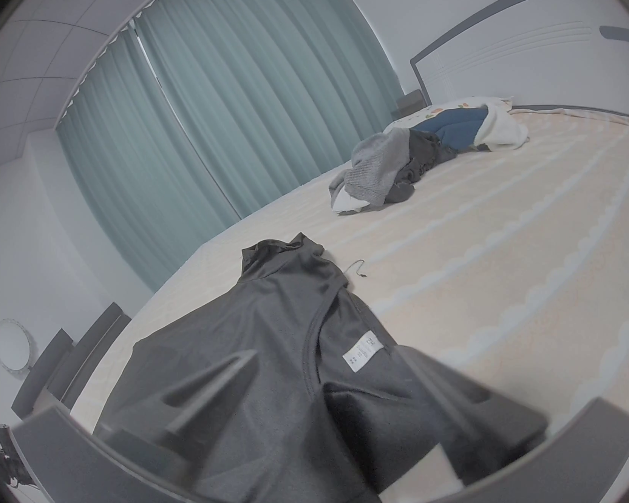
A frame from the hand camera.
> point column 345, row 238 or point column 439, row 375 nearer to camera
Point column 439, row 375
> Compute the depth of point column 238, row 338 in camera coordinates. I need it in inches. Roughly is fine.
Roughly 9 inches
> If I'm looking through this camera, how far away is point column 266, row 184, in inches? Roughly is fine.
Roughly 62 inches
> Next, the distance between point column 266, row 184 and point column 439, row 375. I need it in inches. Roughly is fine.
Roughly 66 inches
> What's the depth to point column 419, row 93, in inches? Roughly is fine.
Roughly 41 inches
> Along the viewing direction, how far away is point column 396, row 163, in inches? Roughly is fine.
Roughly 13 inches
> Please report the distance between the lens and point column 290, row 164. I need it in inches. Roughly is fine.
Roughly 59 inches
